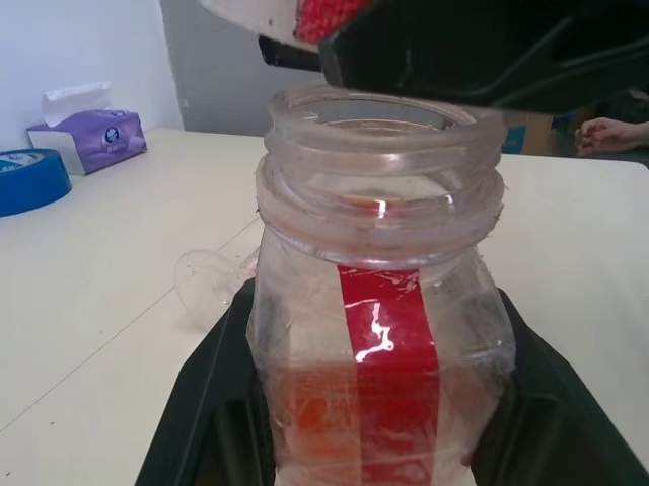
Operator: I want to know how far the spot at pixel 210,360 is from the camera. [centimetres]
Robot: about 6.5cm
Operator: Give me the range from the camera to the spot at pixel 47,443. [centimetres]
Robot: about 20.0cm
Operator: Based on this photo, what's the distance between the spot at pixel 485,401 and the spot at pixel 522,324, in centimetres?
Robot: about 1.6cm
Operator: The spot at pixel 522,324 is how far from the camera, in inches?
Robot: about 2.7in
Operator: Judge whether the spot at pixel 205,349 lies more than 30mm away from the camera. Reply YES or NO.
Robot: YES
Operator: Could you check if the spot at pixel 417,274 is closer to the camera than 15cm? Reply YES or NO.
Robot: YES
